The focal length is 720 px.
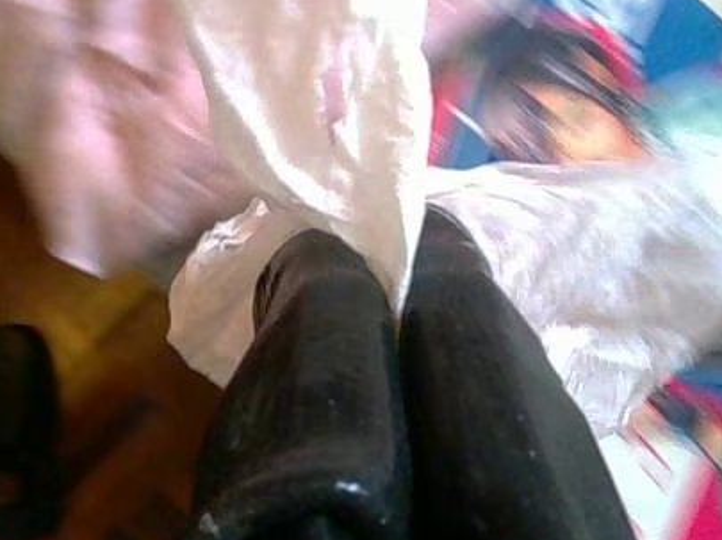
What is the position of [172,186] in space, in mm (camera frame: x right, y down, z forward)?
(-61, -27, 233)

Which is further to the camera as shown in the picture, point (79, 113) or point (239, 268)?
point (79, 113)

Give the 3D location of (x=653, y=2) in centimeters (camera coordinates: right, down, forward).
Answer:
(8.8, -8.0, 21.8)

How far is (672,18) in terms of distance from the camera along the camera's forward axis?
0.714 ft

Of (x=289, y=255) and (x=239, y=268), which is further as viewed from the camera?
(x=239, y=268)

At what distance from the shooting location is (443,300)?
0.065 metres

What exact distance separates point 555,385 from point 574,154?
0.512ft

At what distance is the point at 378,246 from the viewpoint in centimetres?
7.2

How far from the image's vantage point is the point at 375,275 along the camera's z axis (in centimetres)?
7.1

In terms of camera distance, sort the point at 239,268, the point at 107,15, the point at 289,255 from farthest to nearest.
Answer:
the point at 107,15
the point at 239,268
the point at 289,255

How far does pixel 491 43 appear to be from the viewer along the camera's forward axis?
0.215 m

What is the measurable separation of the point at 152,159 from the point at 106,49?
0.035 metres

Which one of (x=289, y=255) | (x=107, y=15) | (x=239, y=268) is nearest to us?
(x=289, y=255)

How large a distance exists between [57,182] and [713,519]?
0.751 feet

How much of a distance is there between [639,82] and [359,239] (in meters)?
0.170

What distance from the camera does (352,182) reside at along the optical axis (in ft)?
0.248

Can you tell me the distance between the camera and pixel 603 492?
0.193 feet

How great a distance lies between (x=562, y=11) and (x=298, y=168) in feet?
0.547

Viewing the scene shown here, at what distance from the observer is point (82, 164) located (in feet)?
0.741

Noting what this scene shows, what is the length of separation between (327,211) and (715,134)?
0.173 metres

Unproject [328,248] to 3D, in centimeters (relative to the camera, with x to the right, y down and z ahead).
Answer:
(-0.3, -0.2, 7.2)

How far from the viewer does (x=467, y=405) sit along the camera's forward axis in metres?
0.057
